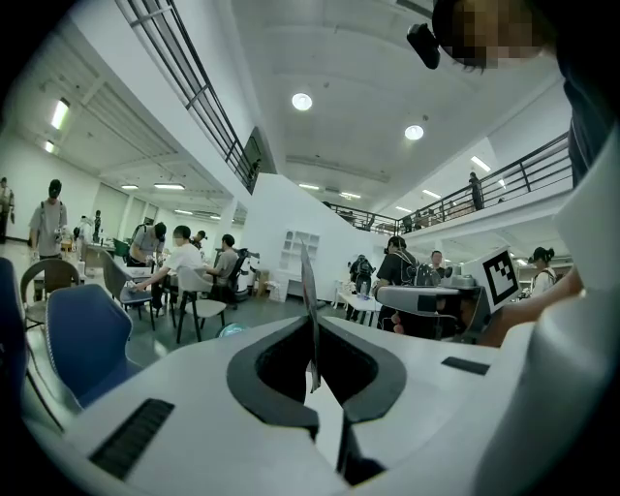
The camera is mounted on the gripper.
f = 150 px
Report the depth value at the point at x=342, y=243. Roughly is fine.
185 in.
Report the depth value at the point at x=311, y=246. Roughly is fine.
175 in.
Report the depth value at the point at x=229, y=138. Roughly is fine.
109 in.
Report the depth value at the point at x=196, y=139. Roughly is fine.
69 in.
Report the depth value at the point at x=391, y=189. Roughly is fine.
304 in.
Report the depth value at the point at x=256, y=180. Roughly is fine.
194 in.
